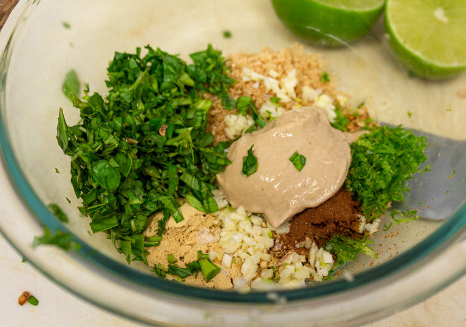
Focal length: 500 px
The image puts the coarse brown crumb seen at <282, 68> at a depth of 241 mm.
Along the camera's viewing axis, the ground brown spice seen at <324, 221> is 200 mm out.
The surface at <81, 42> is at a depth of 222 mm.
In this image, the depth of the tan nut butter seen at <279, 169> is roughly 203 mm.
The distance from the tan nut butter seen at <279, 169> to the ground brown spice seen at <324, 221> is 28 mm.
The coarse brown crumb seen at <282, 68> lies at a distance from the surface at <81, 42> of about 94 mm.
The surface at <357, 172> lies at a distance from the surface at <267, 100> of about 57 mm.
